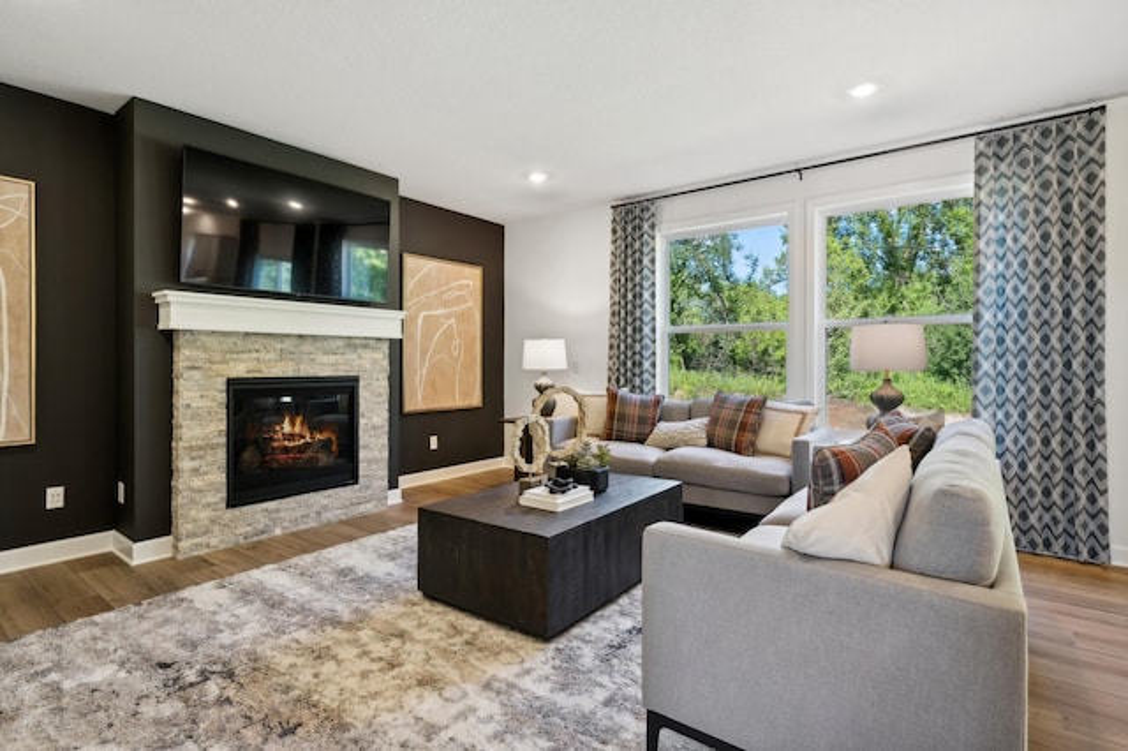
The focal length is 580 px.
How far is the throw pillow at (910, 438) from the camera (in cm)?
218.9
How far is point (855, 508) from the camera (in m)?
1.41
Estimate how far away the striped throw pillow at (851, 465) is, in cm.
193.4
